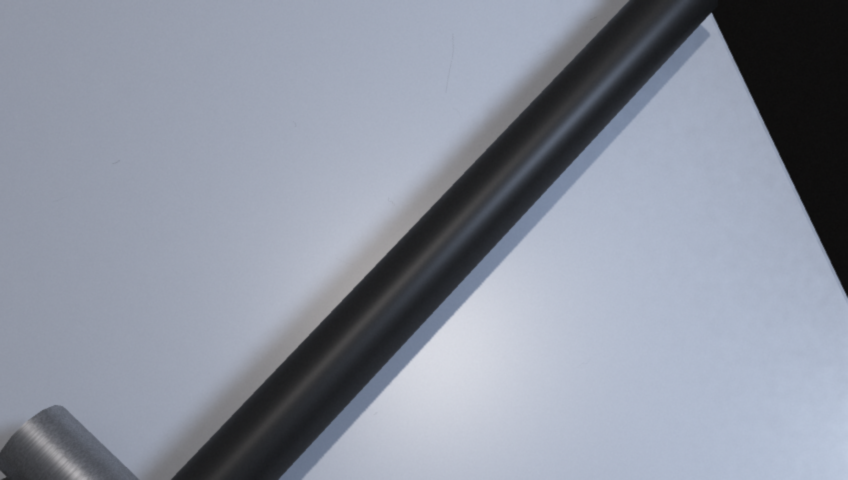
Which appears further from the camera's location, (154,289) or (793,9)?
(793,9)

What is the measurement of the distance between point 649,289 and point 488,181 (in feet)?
0.226

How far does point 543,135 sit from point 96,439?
0.175 meters

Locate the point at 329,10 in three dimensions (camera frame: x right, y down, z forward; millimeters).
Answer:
(-35, -85, 470)

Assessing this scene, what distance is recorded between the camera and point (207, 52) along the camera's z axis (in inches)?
18.24

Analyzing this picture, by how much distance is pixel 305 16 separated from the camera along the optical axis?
1.538 feet

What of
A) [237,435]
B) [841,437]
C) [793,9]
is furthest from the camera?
[793,9]

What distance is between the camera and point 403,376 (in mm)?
422

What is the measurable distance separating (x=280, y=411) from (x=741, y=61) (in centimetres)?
46.7

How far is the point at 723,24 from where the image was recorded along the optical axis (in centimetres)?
76.9

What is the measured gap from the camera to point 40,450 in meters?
0.384

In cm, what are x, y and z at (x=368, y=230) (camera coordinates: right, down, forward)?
(-1.9, -0.3, 44.0)

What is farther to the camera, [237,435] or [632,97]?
[632,97]

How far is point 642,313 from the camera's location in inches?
16.94

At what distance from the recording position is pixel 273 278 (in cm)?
43.4

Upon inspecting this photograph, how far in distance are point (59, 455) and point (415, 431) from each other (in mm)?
113

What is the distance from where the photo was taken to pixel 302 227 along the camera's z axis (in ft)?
1.444

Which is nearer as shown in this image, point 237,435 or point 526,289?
point 237,435

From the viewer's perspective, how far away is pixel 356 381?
39.9 centimetres

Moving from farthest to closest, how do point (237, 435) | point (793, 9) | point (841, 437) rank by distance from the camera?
point (793, 9) > point (841, 437) > point (237, 435)

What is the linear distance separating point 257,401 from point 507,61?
158mm

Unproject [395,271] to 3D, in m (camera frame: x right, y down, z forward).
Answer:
(-0.009, 0.010, 0.406)

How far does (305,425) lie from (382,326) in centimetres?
3.9
